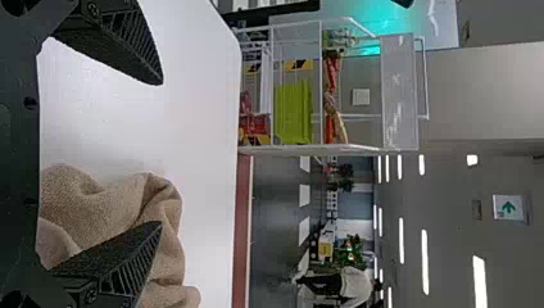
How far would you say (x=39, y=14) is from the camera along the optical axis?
9.1 cm

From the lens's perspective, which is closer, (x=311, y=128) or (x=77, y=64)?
(x=77, y=64)

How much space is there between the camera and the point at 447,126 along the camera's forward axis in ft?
6.43

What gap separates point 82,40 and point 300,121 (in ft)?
4.68

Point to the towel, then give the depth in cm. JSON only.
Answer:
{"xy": [122, 205], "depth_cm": 24.8}

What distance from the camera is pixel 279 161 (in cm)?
466.0

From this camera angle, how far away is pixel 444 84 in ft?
6.59

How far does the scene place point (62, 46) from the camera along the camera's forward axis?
233mm

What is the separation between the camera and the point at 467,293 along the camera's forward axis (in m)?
3.84

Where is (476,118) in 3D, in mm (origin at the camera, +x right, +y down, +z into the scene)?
(1425, -238, 1918)

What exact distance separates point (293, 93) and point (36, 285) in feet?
5.09

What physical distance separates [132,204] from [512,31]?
4179mm

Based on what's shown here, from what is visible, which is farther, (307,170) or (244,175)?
(307,170)

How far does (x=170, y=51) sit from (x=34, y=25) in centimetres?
31.4

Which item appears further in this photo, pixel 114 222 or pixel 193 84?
pixel 193 84

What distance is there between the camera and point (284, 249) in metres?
5.02

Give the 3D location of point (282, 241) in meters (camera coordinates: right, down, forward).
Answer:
(0.187, 1.566, 4.877)

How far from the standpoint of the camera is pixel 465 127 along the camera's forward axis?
6.329 feet
